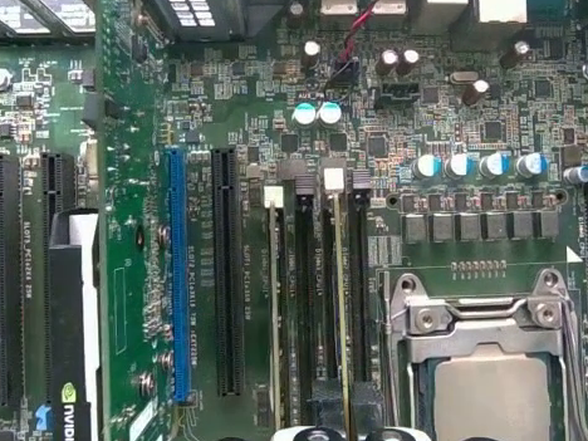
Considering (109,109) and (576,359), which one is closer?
(109,109)

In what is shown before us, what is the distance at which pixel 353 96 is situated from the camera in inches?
7.48

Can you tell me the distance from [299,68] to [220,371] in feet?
0.384

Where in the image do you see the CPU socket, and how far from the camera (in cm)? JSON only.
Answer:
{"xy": [494, 395], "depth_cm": 18.2}

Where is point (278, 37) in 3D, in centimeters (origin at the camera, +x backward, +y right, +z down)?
(-19.0, -0.6, -7.0)

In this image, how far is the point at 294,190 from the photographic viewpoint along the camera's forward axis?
180 mm

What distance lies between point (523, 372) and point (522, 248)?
0.153 feet

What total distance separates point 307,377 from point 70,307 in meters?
0.094

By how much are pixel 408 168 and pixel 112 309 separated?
0.119 metres

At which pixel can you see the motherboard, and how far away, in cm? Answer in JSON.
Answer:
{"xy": [416, 117], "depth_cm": 19.0}

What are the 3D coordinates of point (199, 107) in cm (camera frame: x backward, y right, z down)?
(-19.0, -3.6, -4.3)

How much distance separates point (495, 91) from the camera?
190 mm

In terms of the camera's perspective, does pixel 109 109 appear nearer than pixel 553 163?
Yes

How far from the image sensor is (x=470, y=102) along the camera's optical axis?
0.616ft

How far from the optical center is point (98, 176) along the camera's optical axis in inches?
4.66

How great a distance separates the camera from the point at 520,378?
7.17 inches

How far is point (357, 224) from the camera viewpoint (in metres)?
0.186

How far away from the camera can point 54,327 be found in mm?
119
